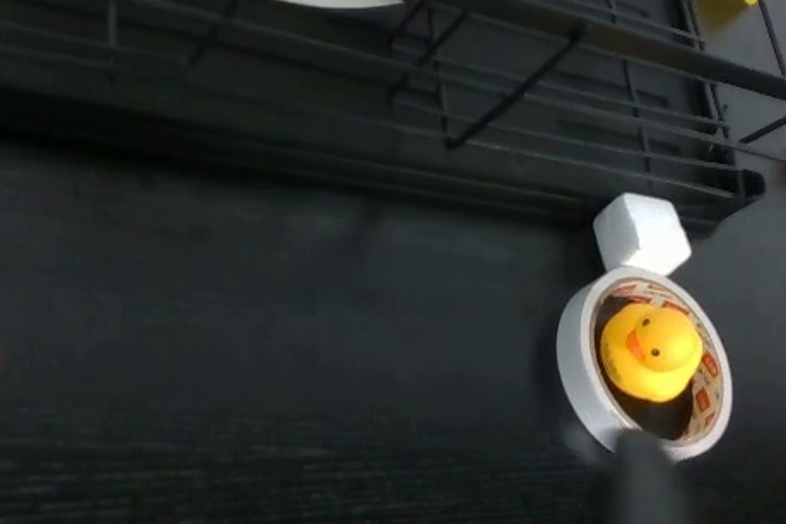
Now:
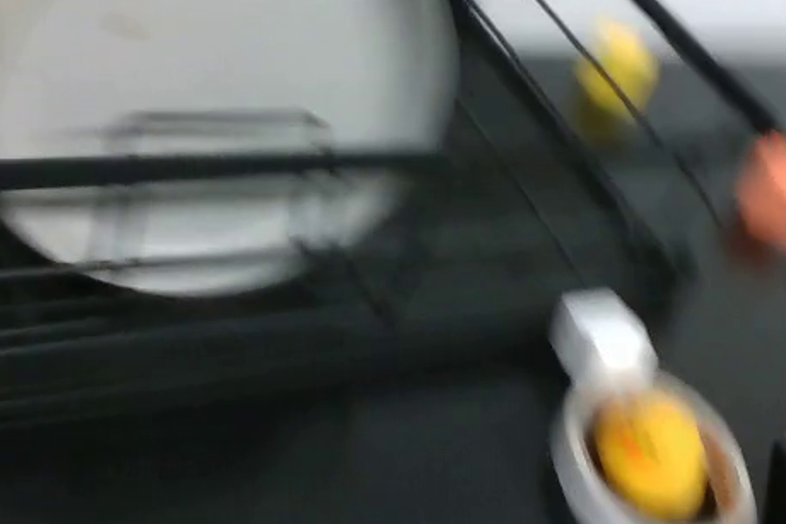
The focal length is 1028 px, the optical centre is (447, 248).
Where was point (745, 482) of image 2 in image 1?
[725, 407]
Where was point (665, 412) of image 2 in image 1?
[678, 324]
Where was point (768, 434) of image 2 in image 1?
[759, 365]
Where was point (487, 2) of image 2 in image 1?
out of view
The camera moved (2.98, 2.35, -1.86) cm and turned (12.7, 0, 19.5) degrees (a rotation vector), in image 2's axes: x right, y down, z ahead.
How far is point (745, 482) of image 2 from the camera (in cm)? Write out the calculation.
Same point in image 1: (725, 407)
Lens distortion: small
Corrected for the turn = (725, 407) rotated by (-12.7, 0, -19.5) degrees = (818, 537)
Shift in x = 818 − 745 = 73 px
Pixels from centre = 818 − 447 = 371 px
Depth = (focal length × move right − pixels from centre × move ahead) / shift = (1028 × 2.98 − 371 × (-1.86)) / 73 = (3063.44 − (-690.06)) / 73 = 3753.5 / 73 = 51.4 cm
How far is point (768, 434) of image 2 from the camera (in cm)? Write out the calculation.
Same point in image 1: (759, 365)
Lens distortion: small
Corrected for the turn = (759, 365) rotated by (-12.7, 0, -19.5) degrees = (833, 483)
Shift in x = 833 − 768 = 65 px
Pixels from centre = 833 − 447 = 386 px
Depth = (focal length × move right − pixels from centre × move ahead) / shift = (1028 × 2.98 − 386 × (-1.86)) / 65 = (3063.44 − (-717.96)) / 65 = 3781.4 / 65 = 58.2 cm
